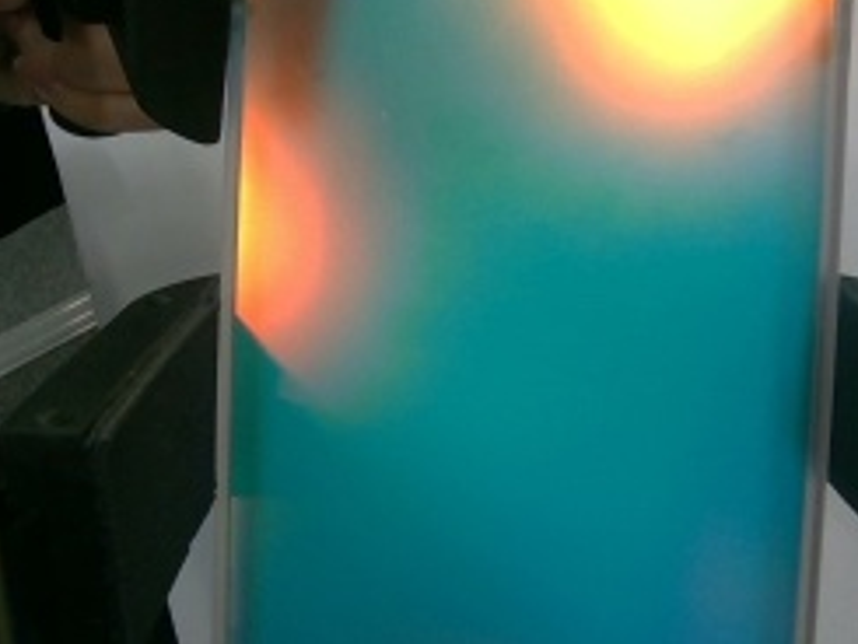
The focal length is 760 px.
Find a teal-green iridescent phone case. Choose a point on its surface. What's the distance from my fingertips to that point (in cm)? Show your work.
Where the fingertips would meet: at (510, 327), depth ≈ 11.2 cm
Teal-green iridescent phone case: at (530, 274), depth ≈ 8.4 cm
Ahead = object depth - fingertip depth = 8.4 - 11.2 = -2.8 cm
Right of the fingertips ≈ 0.0 cm
Down from the fingertips ≈ -0.7 cm
Total distance = √(ahead² + right² + down²) = √((-2.8)² + 0.0² + (-0.7)²) = 2.9 cm
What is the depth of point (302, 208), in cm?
8.5
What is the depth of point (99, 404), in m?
0.065
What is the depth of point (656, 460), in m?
0.081
